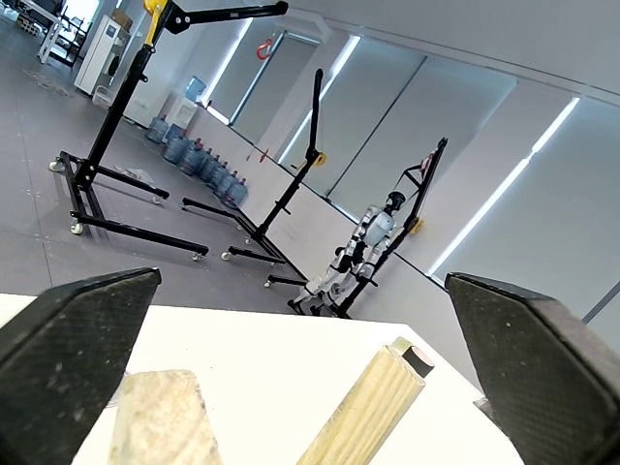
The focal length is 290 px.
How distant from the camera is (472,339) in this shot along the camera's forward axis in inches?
3.28

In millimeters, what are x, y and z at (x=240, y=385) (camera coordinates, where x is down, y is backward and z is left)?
(197, -442, 103)

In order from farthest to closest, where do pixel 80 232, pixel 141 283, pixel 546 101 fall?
pixel 546 101 > pixel 80 232 > pixel 141 283

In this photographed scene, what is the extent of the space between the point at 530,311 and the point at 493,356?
1.7cm

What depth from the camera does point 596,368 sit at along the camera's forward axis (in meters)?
0.048

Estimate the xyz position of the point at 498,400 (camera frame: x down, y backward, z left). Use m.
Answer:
(0.035, -0.070, -0.045)

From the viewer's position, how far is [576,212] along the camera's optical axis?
2.116m

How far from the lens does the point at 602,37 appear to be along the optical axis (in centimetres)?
173.3

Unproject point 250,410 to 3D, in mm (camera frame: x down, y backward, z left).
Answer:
(220, -415, 83)

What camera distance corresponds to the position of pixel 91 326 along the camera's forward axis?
65 millimetres

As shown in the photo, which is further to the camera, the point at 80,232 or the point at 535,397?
the point at 80,232

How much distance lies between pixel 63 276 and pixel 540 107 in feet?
11.200

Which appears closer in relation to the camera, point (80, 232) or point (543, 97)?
point (80, 232)

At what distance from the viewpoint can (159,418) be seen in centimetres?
21.9

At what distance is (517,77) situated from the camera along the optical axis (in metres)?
2.453

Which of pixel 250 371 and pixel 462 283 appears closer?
pixel 462 283

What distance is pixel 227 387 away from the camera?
42.0cm

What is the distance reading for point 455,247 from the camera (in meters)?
2.518

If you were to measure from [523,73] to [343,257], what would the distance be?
210.3 centimetres

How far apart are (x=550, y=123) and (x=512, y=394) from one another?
3066 millimetres

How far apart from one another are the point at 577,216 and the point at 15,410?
2.869 m

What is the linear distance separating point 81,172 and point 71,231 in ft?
1.737

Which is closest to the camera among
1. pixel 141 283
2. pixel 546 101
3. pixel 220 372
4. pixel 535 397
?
pixel 535 397
